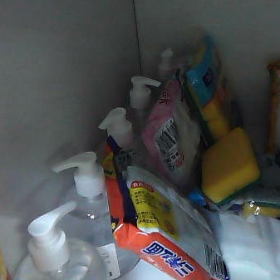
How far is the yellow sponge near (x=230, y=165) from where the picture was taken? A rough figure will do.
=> Close to 46 cm.
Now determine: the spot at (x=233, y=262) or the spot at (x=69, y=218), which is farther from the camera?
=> Probably the spot at (x=233, y=262).
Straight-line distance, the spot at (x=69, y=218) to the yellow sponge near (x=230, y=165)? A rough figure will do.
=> About 21 cm apart.
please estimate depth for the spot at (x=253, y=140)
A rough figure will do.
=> Looks like 57 cm.
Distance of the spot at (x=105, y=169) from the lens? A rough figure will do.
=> Looks like 40 cm.
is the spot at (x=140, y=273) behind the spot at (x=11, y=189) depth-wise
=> Yes
